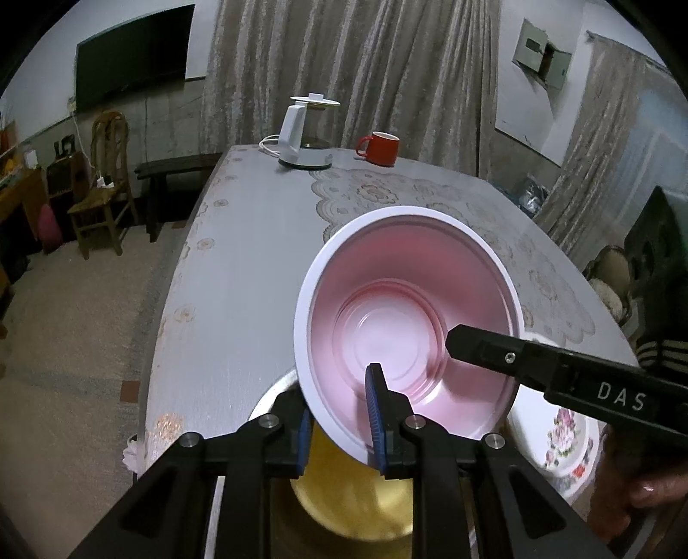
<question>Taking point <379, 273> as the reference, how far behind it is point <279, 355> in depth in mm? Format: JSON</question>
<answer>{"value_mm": 96}</answer>
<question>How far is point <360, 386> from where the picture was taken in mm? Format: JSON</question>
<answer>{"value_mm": 132}</answer>
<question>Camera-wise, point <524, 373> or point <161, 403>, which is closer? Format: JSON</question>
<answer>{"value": "point <524, 373>"}</answer>
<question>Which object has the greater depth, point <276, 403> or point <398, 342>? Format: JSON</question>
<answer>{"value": "point <398, 342>"}</answer>
